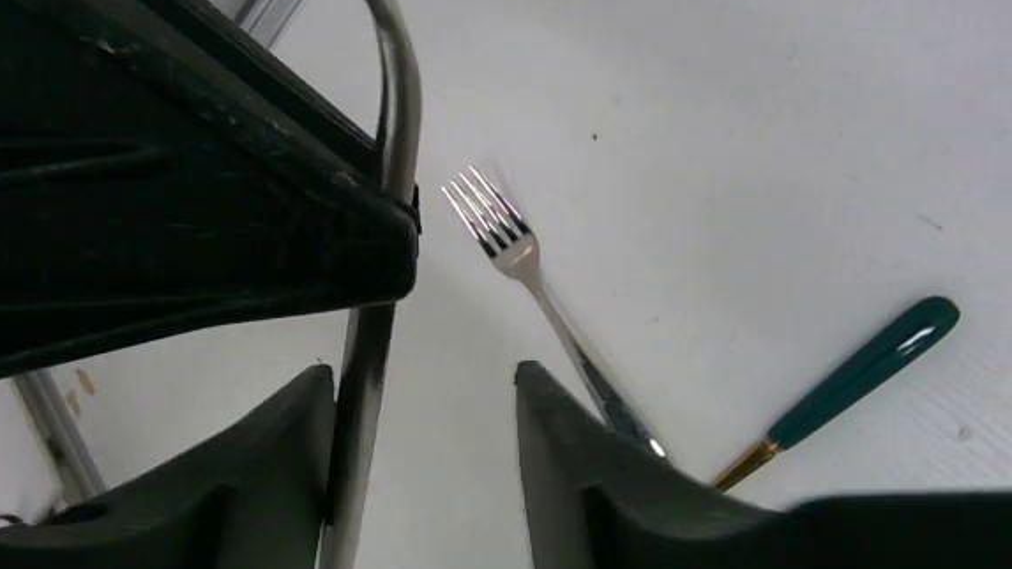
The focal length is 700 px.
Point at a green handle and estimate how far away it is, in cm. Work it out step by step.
Position in the image: (928, 322)
Edge pixels: (775, 444), (951, 302)
Apparent size = √((951 − 775)² + (444 − 302)²) = 226 px
Real size ≈ 8.4 cm
Depth = focal length × real size / apparent size = 700 × 8.4 / 226 = 26.0 cm
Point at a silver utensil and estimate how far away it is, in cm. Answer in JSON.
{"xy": [491, 220], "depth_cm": 37.3}
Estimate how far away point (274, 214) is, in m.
0.09
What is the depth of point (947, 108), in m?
0.28
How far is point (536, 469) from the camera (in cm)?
12.1
